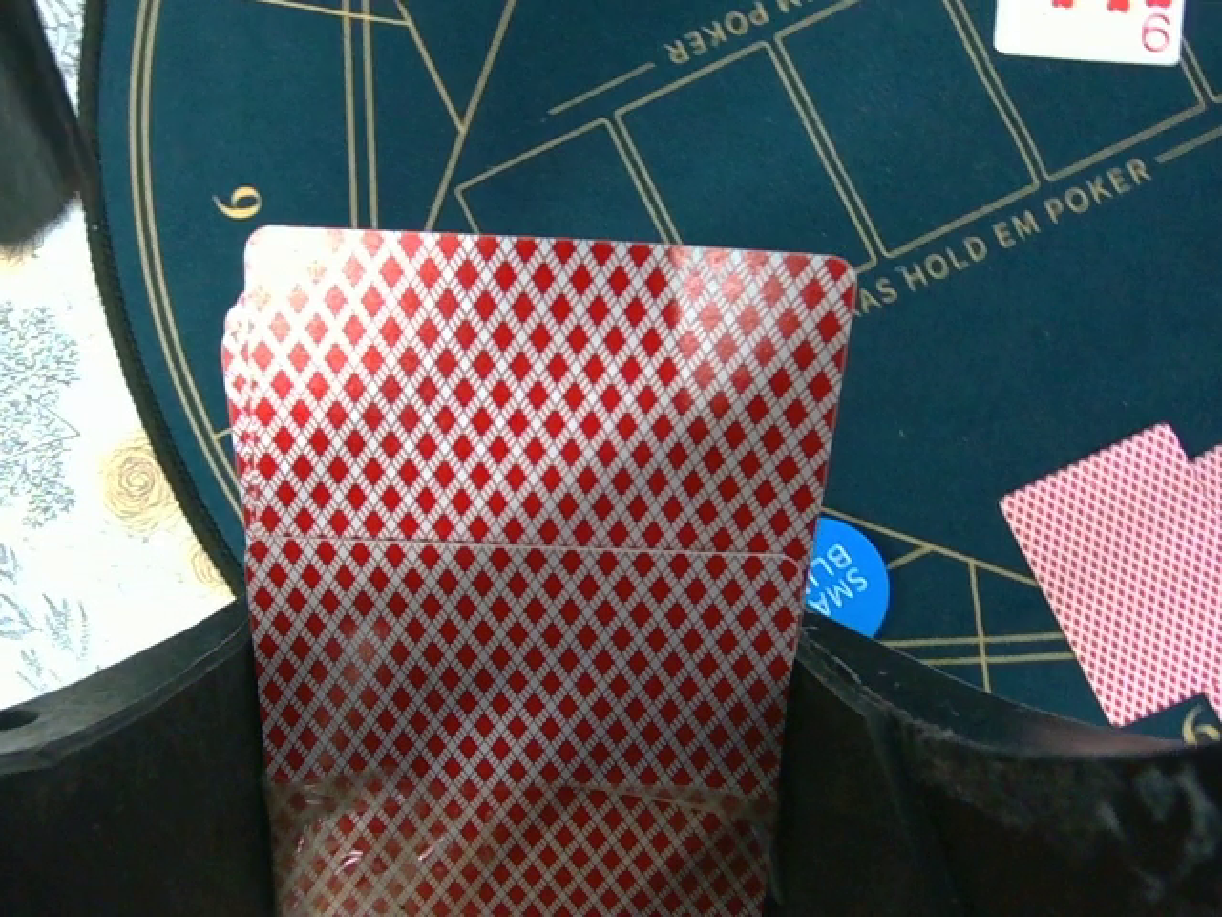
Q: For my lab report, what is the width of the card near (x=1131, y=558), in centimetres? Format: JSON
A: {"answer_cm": 5.9}
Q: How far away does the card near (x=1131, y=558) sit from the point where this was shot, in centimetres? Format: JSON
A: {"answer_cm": 28.4}
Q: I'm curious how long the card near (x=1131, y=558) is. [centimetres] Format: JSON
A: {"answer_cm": 8.8}
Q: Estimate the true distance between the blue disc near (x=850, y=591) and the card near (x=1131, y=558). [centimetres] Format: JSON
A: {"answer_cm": 9.9}
